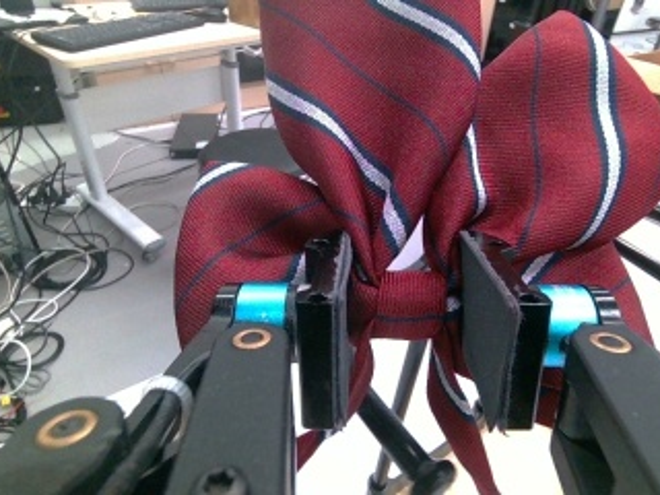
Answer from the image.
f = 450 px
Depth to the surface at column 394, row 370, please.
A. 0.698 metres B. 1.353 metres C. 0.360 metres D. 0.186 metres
C
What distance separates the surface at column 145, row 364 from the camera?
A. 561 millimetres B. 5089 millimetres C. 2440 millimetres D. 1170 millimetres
D
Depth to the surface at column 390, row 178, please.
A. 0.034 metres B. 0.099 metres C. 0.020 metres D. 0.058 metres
B
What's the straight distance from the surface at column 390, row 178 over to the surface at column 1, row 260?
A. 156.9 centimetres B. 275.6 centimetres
A
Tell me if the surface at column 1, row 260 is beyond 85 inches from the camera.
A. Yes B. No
B
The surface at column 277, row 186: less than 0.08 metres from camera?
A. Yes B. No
B
